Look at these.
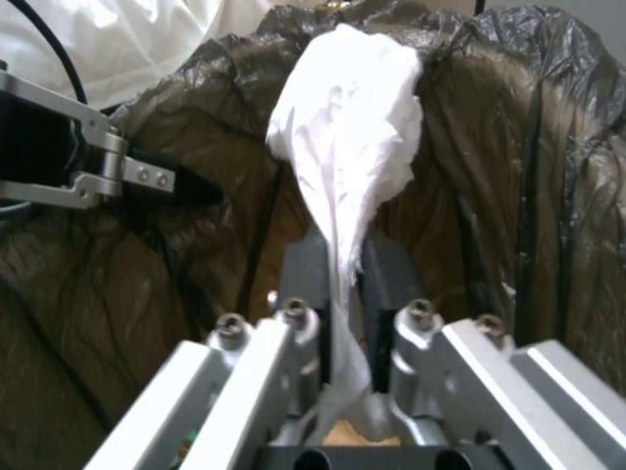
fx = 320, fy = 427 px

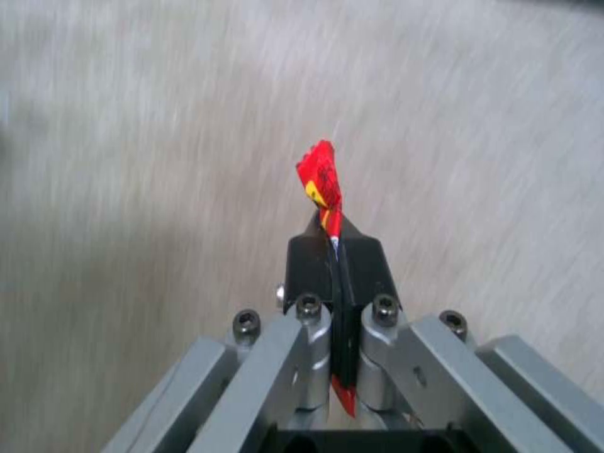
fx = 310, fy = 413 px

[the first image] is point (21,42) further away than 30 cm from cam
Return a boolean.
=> true
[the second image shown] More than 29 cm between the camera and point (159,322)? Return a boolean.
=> false
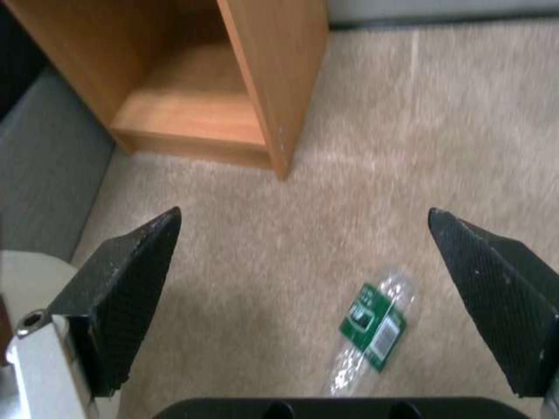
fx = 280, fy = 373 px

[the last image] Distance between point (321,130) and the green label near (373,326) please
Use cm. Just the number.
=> 29.3
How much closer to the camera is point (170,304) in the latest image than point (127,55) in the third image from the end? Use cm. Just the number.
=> 11.2
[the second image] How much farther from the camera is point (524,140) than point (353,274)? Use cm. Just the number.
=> 9.9
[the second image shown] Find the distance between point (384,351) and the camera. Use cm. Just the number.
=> 9.0
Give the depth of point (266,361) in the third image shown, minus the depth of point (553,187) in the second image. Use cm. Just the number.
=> 18.1
